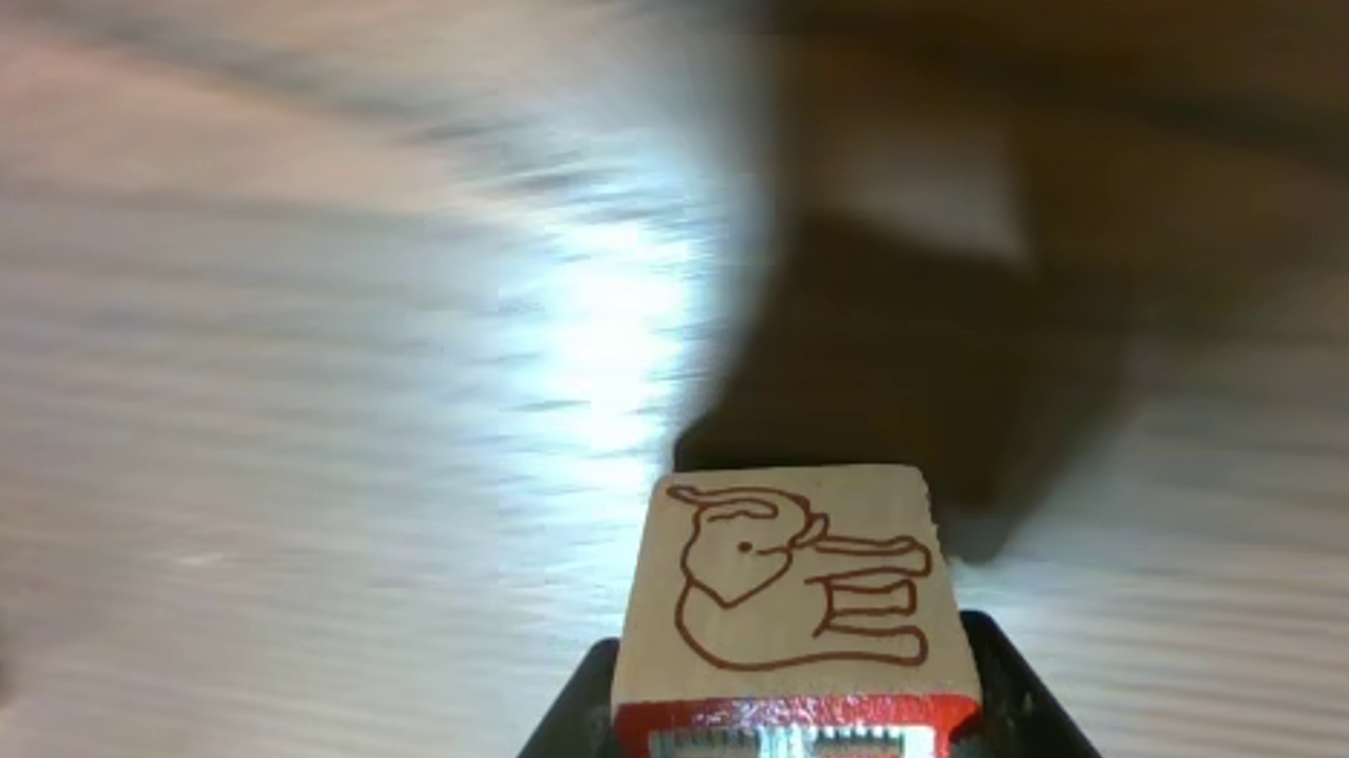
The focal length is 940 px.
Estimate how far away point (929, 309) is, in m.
0.09
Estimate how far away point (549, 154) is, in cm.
8.7
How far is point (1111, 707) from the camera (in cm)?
11.4
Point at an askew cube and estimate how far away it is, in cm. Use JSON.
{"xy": [797, 687], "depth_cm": 7.6}
